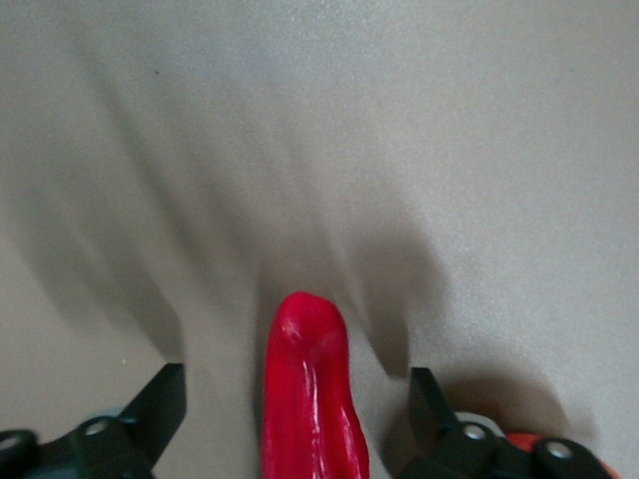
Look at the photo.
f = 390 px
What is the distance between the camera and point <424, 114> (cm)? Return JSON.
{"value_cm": 13.3}
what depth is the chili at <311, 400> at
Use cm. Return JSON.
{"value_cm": 13.4}
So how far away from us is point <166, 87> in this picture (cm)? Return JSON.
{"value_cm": 13.5}
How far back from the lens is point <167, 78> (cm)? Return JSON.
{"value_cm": 13.4}
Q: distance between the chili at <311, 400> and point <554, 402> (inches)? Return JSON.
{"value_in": 4.0}
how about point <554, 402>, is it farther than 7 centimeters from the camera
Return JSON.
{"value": true}
